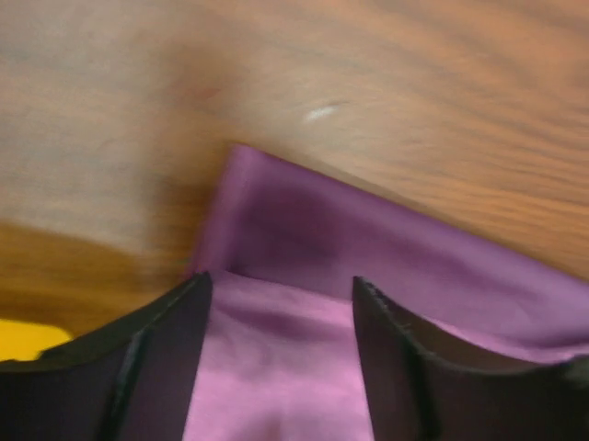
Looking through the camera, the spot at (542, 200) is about 7.0 inches away.
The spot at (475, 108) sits 5.9 inches from the camera.
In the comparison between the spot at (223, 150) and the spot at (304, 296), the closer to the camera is the spot at (223, 150).
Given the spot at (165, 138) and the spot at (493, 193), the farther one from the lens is the spot at (493, 193).
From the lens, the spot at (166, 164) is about 5.2 inches away.
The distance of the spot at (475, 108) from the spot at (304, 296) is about 4.3 inches.
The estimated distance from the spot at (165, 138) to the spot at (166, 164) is 0.4 inches.
